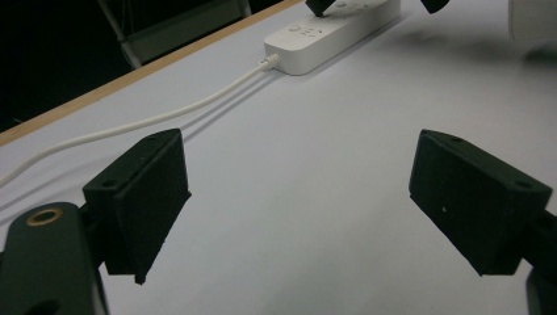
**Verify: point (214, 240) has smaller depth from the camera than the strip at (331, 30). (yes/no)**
yes

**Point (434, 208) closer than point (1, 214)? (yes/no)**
yes

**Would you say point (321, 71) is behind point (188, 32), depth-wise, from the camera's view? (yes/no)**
no

